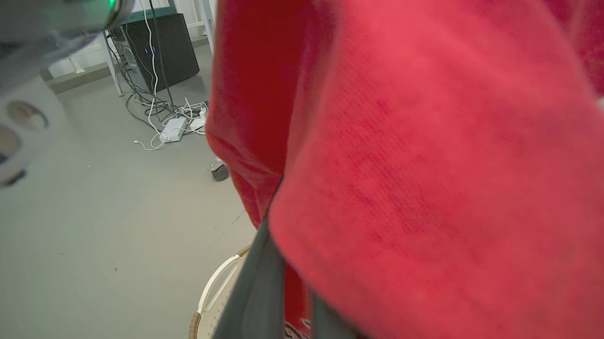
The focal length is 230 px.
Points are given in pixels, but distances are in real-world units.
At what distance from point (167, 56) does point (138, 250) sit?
5.013 feet

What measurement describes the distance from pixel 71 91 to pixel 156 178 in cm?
177.0

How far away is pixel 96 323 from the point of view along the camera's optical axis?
20.07 inches

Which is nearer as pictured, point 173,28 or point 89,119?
point 89,119

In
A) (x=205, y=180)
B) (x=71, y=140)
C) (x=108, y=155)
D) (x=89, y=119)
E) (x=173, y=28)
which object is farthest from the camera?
(x=173, y=28)

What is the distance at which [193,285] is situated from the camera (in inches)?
22.78

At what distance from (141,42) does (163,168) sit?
96.9 cm

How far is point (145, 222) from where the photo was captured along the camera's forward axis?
29.39 inches

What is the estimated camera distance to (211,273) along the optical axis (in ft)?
1.973

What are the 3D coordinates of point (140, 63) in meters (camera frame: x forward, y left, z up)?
(1.415, 1.008, 0.657)

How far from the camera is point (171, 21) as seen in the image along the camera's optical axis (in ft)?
5.317

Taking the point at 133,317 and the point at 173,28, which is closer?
the point at 133,317

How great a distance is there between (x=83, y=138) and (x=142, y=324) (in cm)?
121.2

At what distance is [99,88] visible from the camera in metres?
1.820

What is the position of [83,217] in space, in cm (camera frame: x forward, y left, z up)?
(77.4, 76.2, -17.5)

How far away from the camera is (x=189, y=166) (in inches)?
38.13

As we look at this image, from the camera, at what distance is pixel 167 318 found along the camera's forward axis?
52.0 centimetres

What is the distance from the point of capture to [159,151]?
3.489ft

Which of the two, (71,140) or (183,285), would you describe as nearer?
(183,285)

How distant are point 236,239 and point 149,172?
0.556 meters

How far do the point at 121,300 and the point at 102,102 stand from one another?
161.2cm

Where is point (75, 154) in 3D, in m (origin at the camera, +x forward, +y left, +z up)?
(1.093, 1.115, 0.063)

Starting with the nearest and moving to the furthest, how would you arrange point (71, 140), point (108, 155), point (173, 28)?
point (108, 155) → point (71, 140) → point (173, 28)
